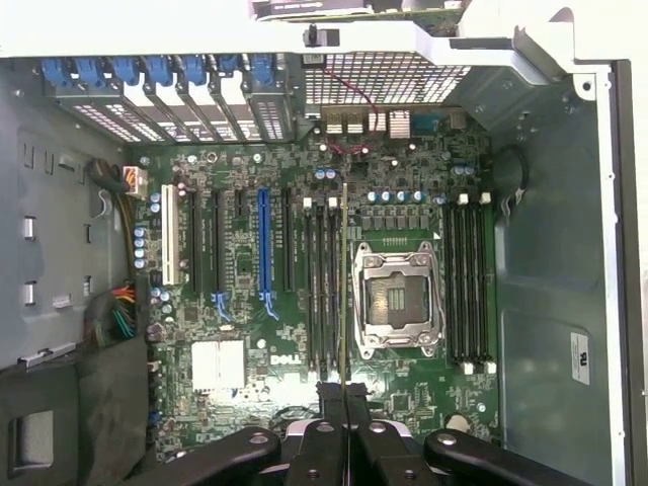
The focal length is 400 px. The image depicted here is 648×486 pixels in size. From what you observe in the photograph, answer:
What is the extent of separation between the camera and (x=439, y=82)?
0.286 m

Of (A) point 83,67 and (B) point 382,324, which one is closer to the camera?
(A) point 83,67

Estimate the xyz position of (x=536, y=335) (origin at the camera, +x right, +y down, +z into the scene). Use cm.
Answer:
(16.2, 6.7, 30.0)

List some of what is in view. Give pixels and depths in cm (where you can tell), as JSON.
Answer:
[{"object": "processor socket", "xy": [394, 299], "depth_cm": 35.5}, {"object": "motherboard", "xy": [253, 333], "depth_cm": 35.3}, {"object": "ram", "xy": [343, 285]}]

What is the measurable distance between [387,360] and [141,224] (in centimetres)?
25.0

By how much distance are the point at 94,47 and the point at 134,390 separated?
0.236 meters

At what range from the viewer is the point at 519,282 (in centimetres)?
32.5

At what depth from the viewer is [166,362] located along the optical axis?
1.148 ft

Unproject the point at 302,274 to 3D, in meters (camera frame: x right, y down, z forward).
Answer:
(-0.019, 0.024, 0.355)

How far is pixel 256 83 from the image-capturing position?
0.248 metres

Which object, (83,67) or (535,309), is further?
(535,309)

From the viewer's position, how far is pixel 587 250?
0.234 metres

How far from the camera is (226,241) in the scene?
0.354 metres

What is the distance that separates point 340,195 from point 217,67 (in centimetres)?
15.3

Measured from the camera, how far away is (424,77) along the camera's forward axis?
27.6cm

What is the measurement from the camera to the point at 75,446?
0.232 meters

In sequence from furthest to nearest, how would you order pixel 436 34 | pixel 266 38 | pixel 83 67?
pixel 436 34
pixel 83 67
pixel 266 38

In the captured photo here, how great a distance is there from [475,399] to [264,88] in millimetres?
313
